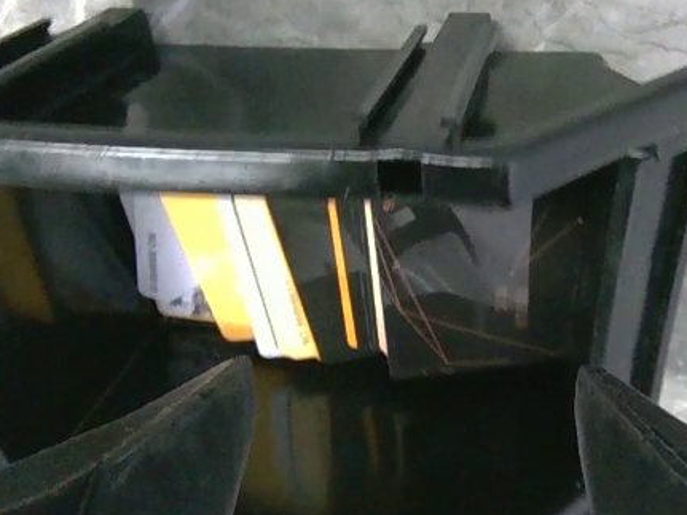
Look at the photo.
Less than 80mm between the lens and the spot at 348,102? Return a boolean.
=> false
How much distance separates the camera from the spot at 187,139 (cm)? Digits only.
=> 12.1
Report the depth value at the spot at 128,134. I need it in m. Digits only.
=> 0.125
